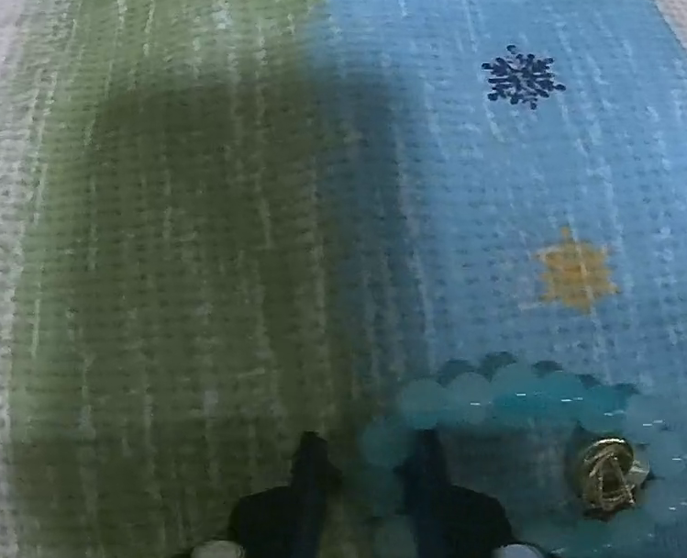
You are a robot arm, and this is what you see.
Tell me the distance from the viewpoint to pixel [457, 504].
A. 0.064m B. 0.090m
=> B
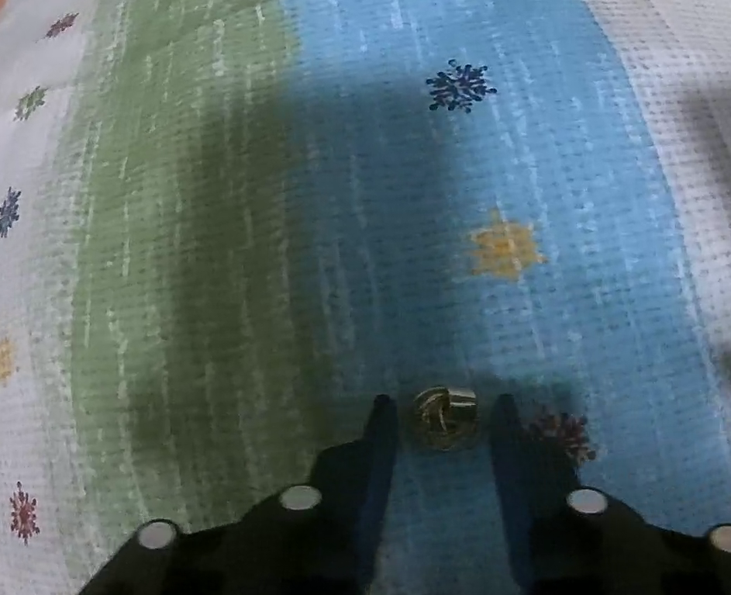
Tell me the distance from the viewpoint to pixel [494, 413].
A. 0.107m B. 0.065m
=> A
